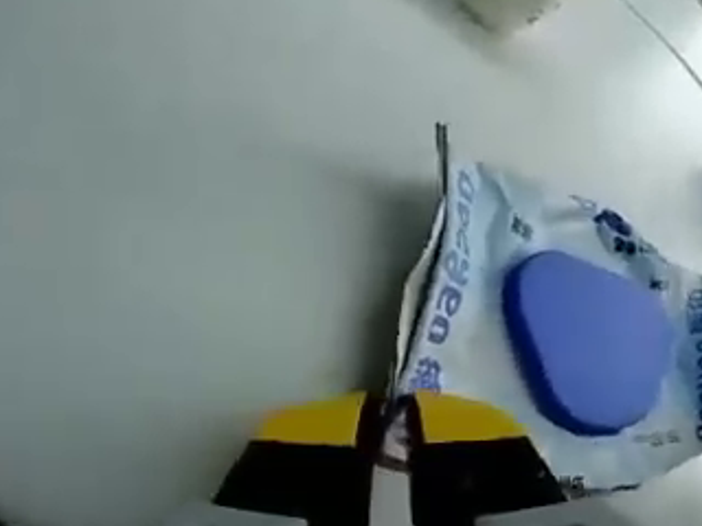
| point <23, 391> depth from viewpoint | 9.7 cm. |
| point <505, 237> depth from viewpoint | 17.0 cm. |
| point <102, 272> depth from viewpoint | 11.5 cm. |
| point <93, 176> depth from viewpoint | 12.1 cm. |
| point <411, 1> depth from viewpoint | 20.6 cm. |
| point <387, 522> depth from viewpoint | 12.6 cm. |
